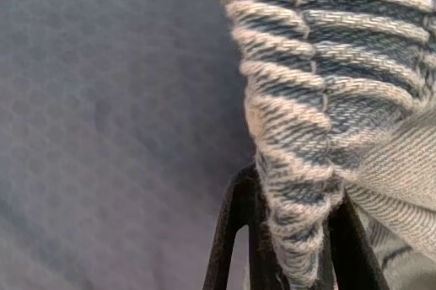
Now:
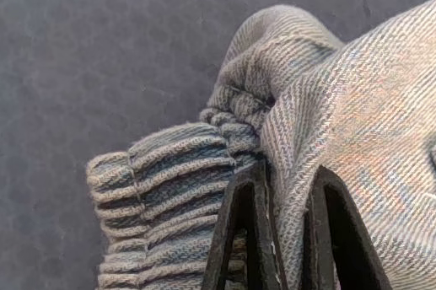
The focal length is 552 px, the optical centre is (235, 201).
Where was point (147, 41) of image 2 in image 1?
out of view
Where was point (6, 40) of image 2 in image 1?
out of view
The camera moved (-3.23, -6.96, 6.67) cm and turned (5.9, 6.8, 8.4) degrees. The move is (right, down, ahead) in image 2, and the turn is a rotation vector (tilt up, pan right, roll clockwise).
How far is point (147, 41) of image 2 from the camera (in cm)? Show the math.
Same point in image 1: out of view, so can't triangulate
Depth by eye ≈ 19.7 cm
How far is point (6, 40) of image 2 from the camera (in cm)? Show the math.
Same point in image 1: out of view, so can't triangulate
Depth by eye ≈ 17.6 cm
